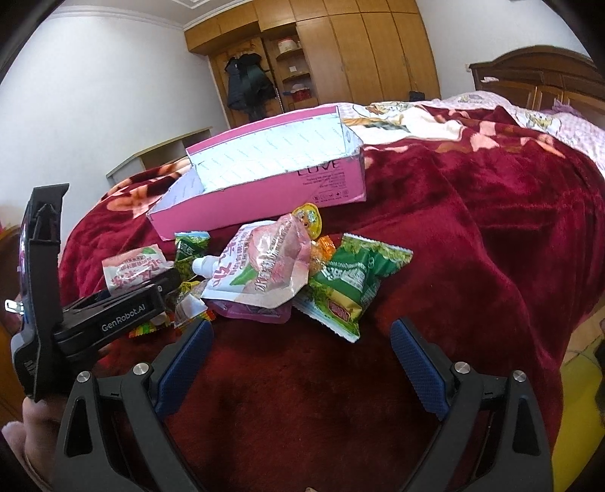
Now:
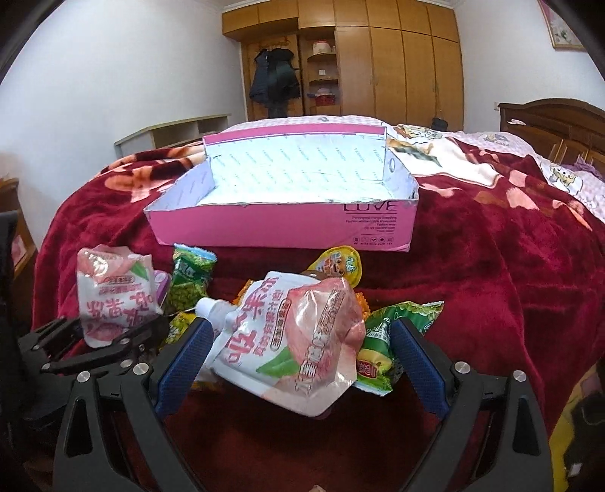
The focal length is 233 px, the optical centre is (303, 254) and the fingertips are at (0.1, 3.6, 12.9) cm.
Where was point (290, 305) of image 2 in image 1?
[252, 238]
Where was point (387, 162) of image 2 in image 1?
[345, 135]
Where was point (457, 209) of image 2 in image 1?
[409, 158]
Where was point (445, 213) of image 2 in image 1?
[399, 164]
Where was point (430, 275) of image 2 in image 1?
[386, 214]
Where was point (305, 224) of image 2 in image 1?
[272, 194]
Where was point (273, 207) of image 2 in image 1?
[244, 186]
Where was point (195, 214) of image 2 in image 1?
[186, 205]
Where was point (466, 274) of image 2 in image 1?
[418, 207]
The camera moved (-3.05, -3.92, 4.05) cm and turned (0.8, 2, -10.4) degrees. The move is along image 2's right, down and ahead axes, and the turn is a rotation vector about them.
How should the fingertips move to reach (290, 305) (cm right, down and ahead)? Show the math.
Match in image 1: (252, 238)
Lens distortion: small
Corrected for the turn = (252, 238) rotated by (-0.8, -2, 10.4) degrees = (247, 231)
Shift in y = 231 - 305 = -74 px
Pixels from centre = 231 - 254 = -23 px
Depth = (focal length · move down - pixels from centre · move ahead) / shift = (233 · (-3.92) - (-23) · 4.05) / (-74) = (-913.36 - (-93.15)) / (-74) = -820.21 / (-74) = 11.1 cm
Right of the camera = (x - centre x) · depth / focal length = (290 - 303) · 11.1 / 233 = -0.6 cm
Down from the camera = (y - centre y) · depth / focal length = (305 - 254) · 11.1 / 233 = 2.4 cm
Offset = (right, down, depth) - fingertips = (-0.6, 2.4, 11.1) - (0.1, 3.6, 12.9) = (-0.7, -1.2, -1.8) cm
Between the fingers? maybe
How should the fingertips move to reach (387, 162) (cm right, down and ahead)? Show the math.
Match in image 1: (345, 135)
Lens distortion: too large to triangulate
Depth ≈ 28.5 cm
Right of the camera ≈ 11.5 cm
Down from the camera ≈ -12.4 cm
Offset = (right, down, depth) - fingertips = (11.5, -12.4, 28.5) - (0.1, 3.6, 12.9) = (11.4, -16.0, 15.6) cm
Between the fingers? no
